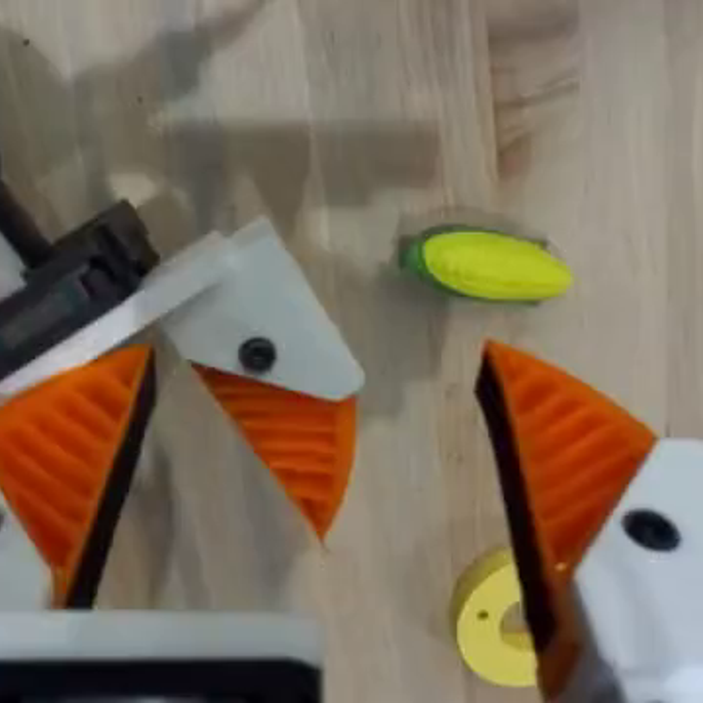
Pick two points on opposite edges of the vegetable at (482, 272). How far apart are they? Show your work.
Real span ≈ 3.8 cm
Opposite edges: (476, 300), (492, 228)
Span in the image = √((492 - 476)² + (300 - 228)²) = 74 px
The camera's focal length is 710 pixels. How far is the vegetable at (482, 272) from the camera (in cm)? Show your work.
Depth = focal length × real span / span in the image = 710 × 3.8 / 74 = 36.5 cm
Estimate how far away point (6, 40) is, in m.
0.337
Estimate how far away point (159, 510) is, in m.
0.403
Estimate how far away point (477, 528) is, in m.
0.427
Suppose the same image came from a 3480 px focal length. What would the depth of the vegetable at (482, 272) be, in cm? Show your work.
Depth = focal length × real span / span in the image = 3480 × 3.8 / 74 = 178.7 cm
